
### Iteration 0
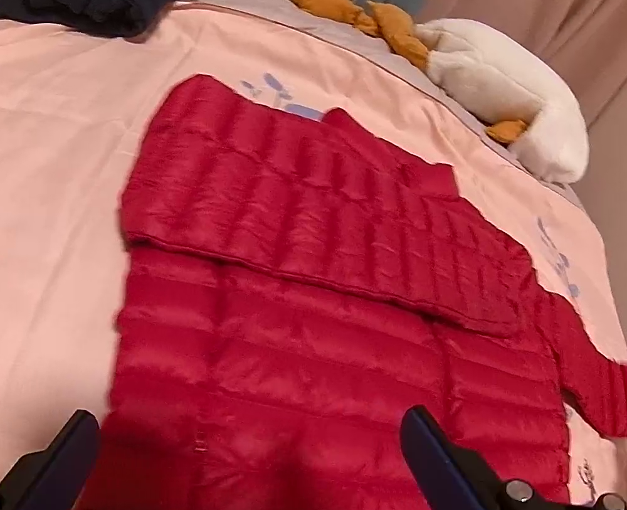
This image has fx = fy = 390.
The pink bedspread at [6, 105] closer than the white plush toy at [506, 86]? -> Yes
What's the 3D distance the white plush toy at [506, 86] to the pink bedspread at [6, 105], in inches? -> Best guess: 32.5 inches.
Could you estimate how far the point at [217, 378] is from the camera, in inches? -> Roughly 7.2 inches.
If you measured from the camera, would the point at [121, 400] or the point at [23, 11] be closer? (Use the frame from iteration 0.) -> The point at [121, 400] is nearer.

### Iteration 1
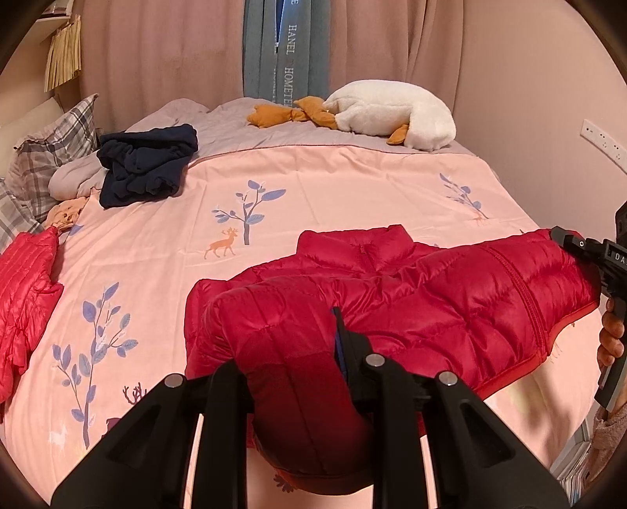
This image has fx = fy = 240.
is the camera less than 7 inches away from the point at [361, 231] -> No
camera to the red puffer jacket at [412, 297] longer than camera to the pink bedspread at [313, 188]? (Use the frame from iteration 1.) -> No
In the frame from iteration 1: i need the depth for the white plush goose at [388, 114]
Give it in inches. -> Roughly 26.4 inches from the viewpoint.
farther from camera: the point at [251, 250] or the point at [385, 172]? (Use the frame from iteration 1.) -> The point at [385, 172] is the farther one.
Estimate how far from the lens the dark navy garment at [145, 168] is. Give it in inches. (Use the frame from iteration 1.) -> I'd say 18.1 inches.
